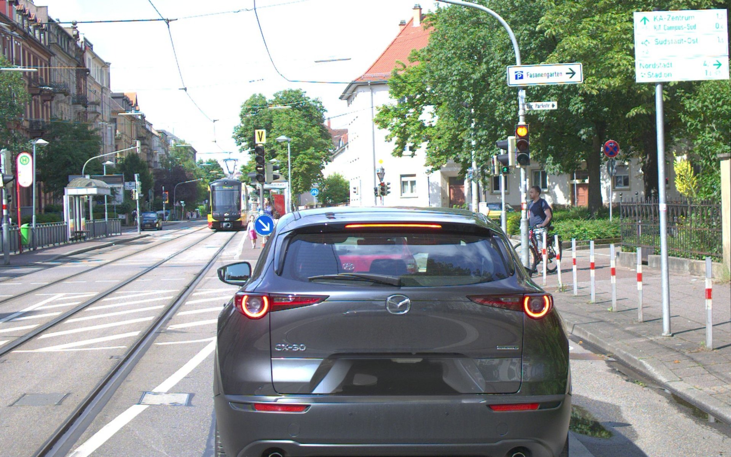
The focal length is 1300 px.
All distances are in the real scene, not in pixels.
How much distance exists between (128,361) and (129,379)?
1452 mm

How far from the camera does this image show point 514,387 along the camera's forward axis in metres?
6.08

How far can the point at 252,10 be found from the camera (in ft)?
95.8

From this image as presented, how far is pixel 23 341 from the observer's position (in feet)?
49.9

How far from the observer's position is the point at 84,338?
50.2ft

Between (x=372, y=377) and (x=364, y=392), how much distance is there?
83 mm

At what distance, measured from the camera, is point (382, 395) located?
243 inches

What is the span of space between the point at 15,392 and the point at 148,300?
420 inches

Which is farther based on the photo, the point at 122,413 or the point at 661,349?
the point at 661,349

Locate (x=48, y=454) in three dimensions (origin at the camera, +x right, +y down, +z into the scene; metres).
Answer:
(-1.94, 1.42, 8.06)

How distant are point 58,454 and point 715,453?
4222 millimetres

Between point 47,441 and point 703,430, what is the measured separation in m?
4.65

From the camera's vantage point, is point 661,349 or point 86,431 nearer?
point 86,431

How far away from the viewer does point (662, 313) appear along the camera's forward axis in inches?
667

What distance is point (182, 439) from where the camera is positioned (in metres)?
8.54

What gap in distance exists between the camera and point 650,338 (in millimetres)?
14418

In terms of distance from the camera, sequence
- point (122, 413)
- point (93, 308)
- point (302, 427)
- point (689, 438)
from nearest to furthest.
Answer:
point (302, 427) → point (689, 438) → point (122, 413) → point (93, 308)

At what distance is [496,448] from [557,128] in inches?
1651

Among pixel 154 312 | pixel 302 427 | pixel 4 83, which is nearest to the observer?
pixel 302 427

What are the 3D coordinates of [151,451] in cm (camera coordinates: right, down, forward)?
(-134, 143, 827)

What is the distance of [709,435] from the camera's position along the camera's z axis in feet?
30.3

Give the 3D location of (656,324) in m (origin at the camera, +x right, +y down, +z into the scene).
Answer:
(3.50, 1.20, 15.59)

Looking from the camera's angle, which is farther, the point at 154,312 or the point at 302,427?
the point at 154,312
